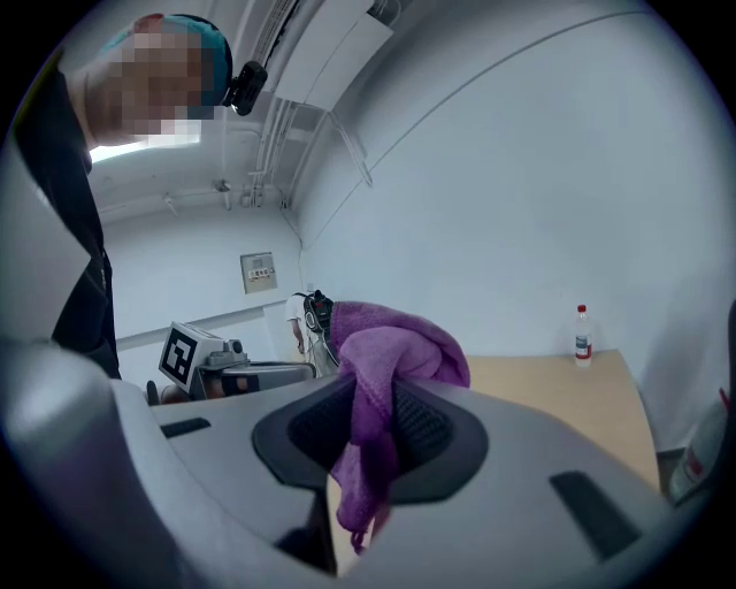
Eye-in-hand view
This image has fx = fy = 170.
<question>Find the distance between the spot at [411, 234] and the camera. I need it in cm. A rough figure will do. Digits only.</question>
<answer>103</answer>
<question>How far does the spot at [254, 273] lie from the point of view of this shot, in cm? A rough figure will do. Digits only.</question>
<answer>218</answer>
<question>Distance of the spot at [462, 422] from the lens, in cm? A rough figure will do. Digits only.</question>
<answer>5</answer>
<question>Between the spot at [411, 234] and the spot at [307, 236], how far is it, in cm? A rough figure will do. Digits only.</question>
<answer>182</answer>
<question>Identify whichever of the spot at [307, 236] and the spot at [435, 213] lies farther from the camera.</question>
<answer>spot at [307, 236]</answer>
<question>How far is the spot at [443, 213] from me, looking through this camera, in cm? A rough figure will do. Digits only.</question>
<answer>83</answer>
